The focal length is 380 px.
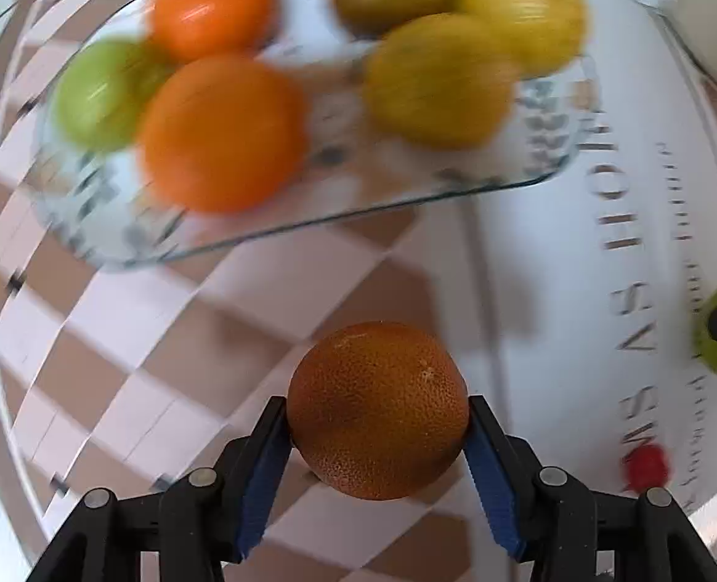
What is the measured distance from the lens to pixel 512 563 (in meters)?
0.16

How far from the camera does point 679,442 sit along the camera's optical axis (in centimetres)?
17.1

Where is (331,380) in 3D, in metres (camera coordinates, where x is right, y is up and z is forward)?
(-0.007, -0.024, 0.101)

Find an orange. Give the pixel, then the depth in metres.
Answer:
(377, 410), 0.097 metres

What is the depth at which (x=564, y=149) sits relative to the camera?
171 mm

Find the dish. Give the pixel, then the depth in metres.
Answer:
(551, 157), 0.171 metres

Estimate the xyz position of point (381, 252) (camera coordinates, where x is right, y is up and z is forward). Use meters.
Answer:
(0.010, 0.017, 0.163)

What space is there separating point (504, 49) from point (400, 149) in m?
0.07

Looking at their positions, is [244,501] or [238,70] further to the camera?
[238,70]

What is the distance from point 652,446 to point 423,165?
21.6cm

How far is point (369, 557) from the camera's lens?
0.16m

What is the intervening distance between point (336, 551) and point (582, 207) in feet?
0.72

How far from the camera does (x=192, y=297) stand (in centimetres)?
15.8

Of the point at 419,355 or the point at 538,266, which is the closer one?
the point at 419,355

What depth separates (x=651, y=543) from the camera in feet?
0.14

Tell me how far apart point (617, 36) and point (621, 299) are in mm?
199

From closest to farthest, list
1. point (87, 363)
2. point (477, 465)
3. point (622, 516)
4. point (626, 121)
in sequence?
1. point (622, 516)
2. point (477, 465)
3. point (87, 363)
4. point (626, 121)

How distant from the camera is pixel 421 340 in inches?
4.26

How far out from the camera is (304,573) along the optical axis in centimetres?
15.5
